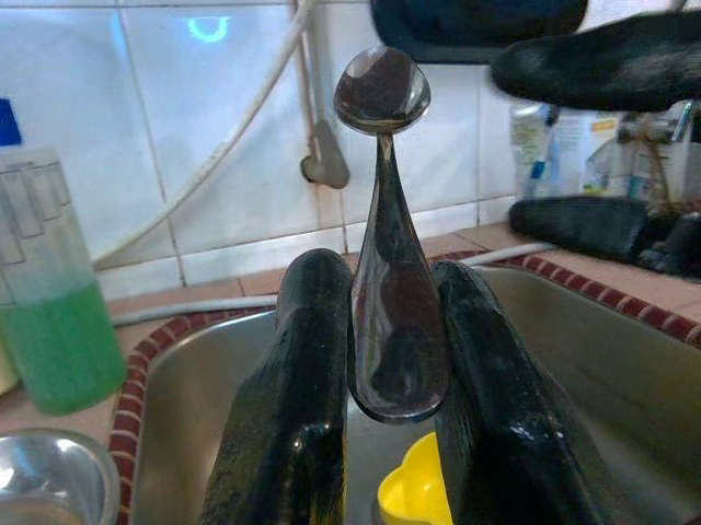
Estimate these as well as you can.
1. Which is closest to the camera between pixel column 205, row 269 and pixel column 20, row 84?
pixel column 20, row 84
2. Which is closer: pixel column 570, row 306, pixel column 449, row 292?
pixel column 449, row 292
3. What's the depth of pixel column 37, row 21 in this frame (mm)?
377
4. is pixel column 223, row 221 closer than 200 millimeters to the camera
no
